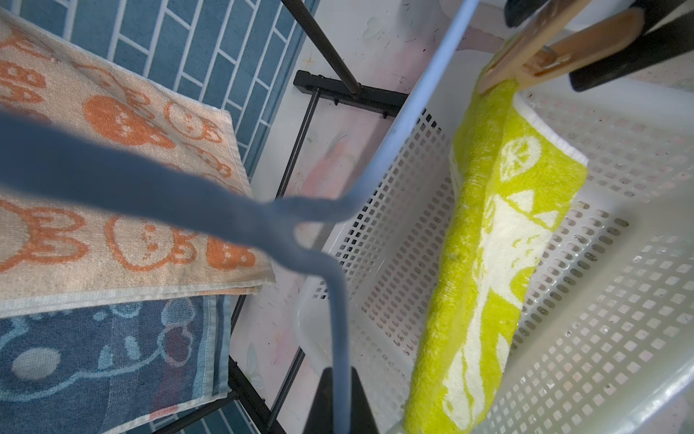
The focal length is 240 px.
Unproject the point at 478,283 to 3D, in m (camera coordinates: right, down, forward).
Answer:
(0.105, 0.036, 0.184)

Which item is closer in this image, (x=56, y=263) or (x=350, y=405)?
(x=350, y=405)

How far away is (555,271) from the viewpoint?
0.254m

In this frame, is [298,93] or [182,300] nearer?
[182,300]

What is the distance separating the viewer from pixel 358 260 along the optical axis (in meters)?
0.323

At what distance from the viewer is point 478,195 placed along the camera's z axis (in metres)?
0.168

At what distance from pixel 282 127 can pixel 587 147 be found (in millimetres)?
458

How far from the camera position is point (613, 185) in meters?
0.211

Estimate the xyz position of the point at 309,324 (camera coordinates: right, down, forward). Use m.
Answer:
(-0.039, 0.110, 0.311)

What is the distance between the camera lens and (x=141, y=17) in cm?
33.1

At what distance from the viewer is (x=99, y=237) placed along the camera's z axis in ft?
0.592

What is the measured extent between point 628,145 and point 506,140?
0.101 metres

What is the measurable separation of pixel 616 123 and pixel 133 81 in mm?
433

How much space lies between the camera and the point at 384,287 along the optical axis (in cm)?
34.4

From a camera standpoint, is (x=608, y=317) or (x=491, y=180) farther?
(x=608, y=317)

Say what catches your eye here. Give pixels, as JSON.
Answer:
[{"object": "light blue wire hanger", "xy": [405, 113]}]

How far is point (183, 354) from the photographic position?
0.916 ft

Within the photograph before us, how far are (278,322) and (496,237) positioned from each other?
39.6 cm
